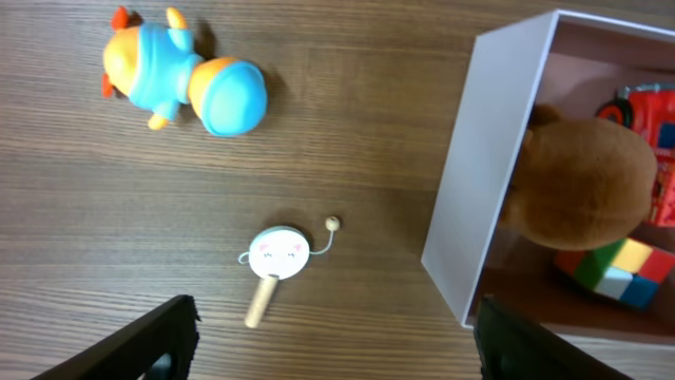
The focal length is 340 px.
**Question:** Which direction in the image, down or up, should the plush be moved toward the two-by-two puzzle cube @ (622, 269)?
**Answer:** down

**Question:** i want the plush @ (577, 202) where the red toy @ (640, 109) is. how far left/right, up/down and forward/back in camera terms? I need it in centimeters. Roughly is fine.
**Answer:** 7 right, 7 up, 3 forward

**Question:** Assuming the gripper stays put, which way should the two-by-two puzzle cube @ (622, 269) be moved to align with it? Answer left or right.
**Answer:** left

